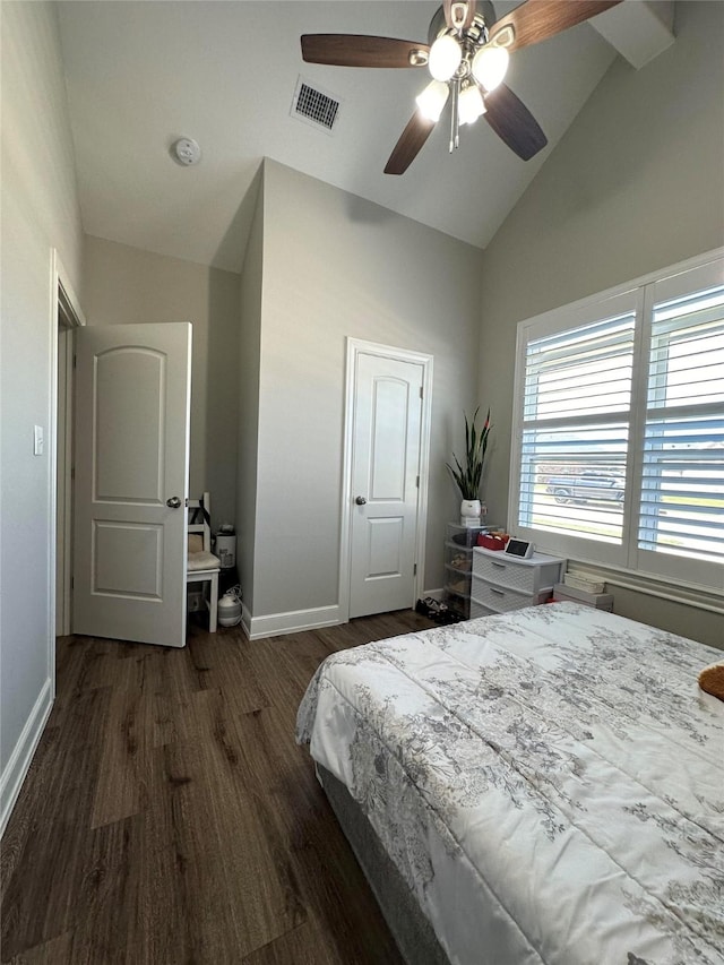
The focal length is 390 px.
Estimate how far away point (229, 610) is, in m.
2.77
